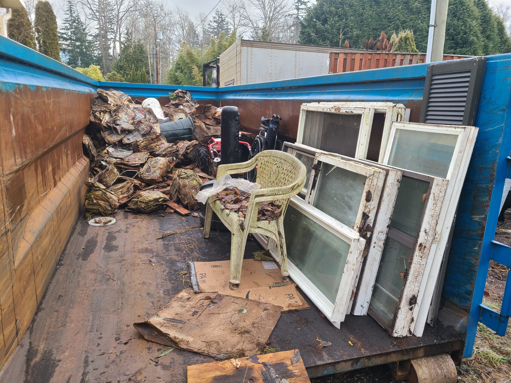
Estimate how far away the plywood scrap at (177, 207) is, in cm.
398.5
